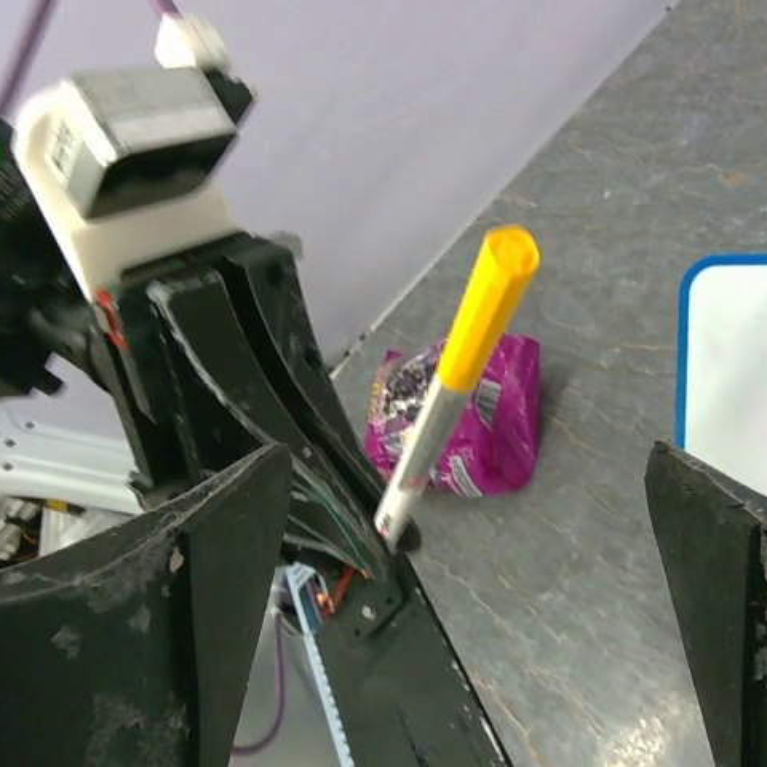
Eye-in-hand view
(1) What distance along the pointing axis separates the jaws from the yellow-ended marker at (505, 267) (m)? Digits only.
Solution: 0.021
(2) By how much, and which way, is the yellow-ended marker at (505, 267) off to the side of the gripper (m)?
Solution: right by 0.009
